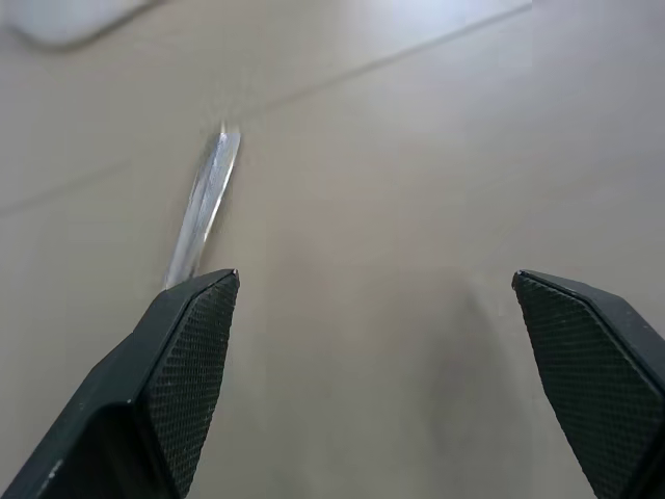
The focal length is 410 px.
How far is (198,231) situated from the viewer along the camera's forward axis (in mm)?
139

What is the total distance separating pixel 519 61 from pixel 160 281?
158 millimetres

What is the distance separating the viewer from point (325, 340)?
0.114 m

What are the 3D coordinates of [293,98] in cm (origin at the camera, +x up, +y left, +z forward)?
(6.1, 1.7, 16.4)

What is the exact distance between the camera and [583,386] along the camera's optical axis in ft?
0.242

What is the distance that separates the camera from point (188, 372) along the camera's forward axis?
7.0cm

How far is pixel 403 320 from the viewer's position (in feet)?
0.379

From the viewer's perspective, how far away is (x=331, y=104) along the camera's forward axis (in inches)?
6.35

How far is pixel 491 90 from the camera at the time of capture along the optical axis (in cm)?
16.1

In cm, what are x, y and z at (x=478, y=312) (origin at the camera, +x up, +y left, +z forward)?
(-1.7, -3.9, 11.3)

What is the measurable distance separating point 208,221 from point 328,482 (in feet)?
0.290

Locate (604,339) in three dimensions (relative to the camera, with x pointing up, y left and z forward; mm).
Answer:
(-15, -44, 68)

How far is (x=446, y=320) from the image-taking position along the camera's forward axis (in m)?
0.114

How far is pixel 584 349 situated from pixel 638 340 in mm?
10

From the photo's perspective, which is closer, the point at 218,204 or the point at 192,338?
the point at 192,338

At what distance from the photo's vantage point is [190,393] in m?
0.071

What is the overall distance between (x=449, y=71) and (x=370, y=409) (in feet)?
0.431

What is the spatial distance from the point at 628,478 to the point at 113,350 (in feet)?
0.267

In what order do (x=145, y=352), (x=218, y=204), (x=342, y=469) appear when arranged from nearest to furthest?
(x=145, y=352), (x=342, y=469), (x=218, y=204)

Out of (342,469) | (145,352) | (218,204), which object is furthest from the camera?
(218,204)

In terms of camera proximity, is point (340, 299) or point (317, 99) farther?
point (317, 99)

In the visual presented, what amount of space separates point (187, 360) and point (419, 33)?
16.7cm
